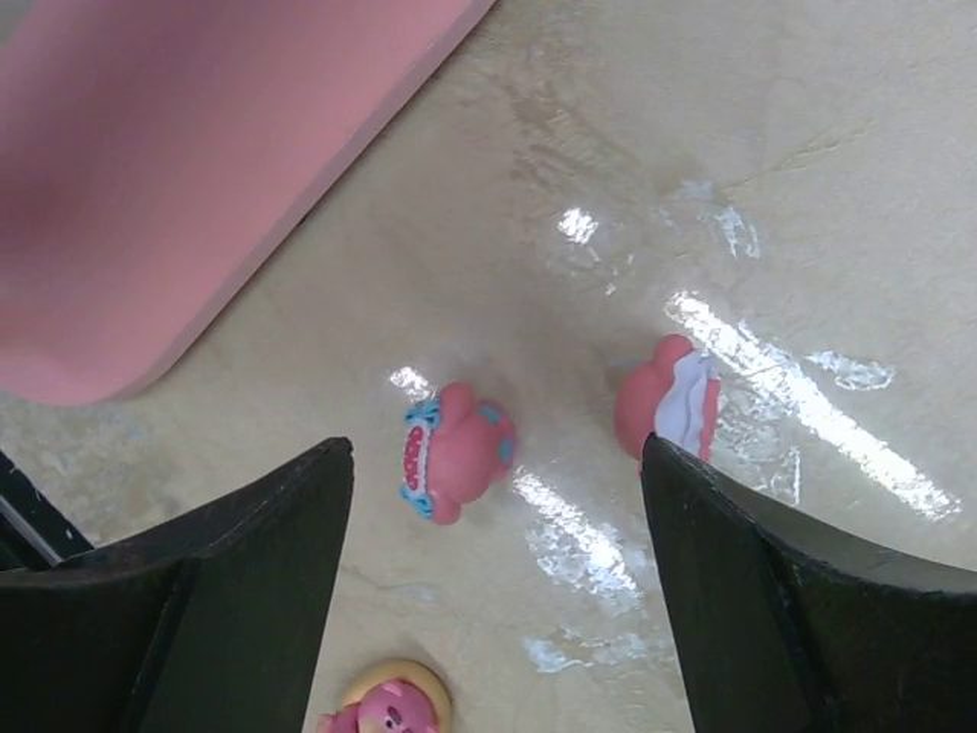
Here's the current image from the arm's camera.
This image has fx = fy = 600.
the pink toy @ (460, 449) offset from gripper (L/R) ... 15 millimetres left
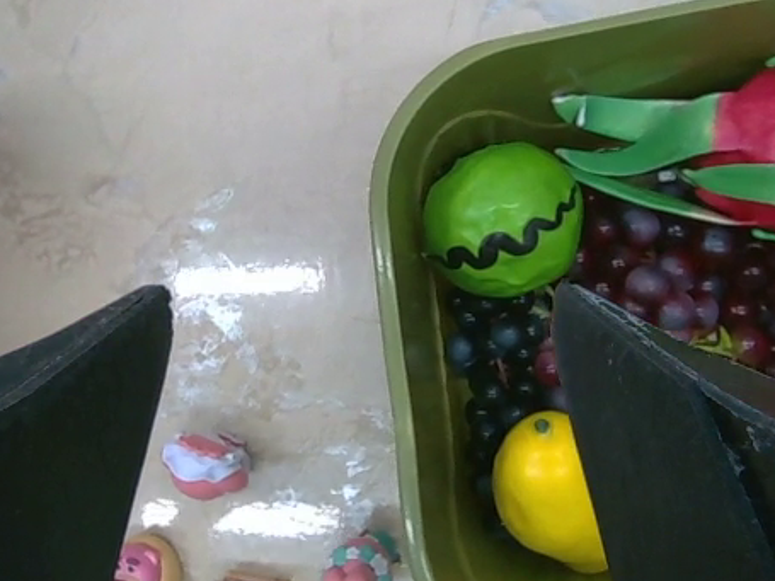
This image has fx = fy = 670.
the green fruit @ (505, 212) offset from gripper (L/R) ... 67 millimetres right
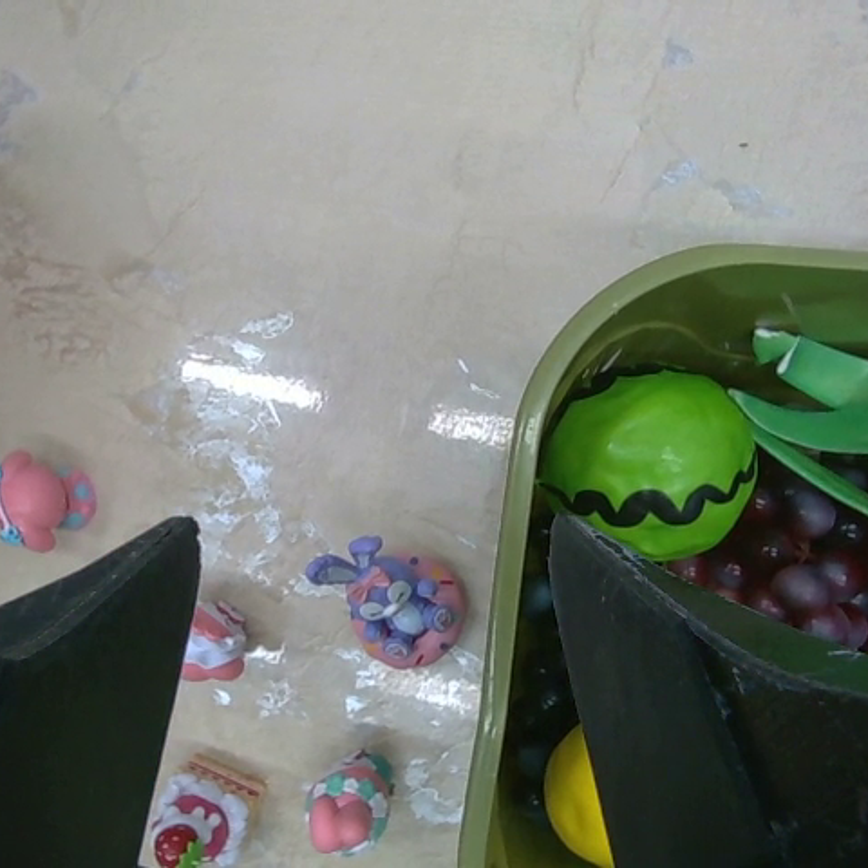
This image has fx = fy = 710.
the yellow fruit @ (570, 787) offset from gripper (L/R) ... 76 millimetres right
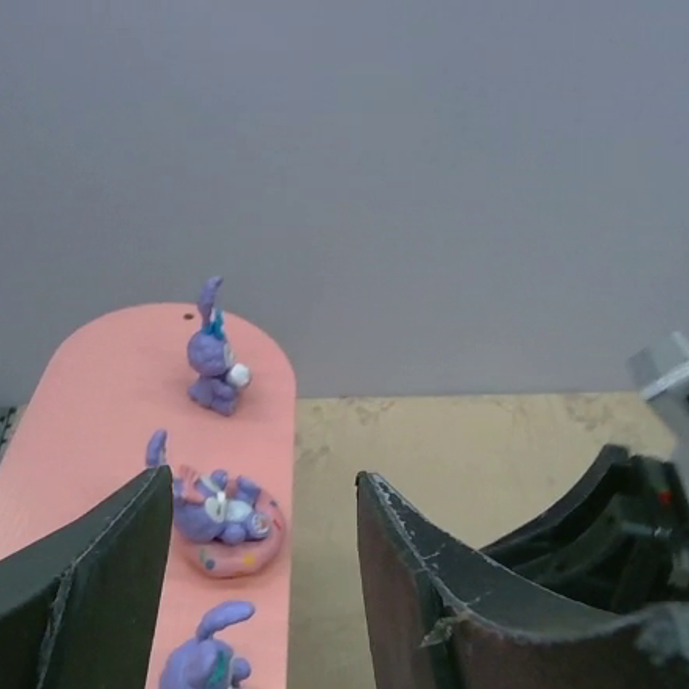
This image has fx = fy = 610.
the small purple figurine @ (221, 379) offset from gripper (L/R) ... 41 millimetres left
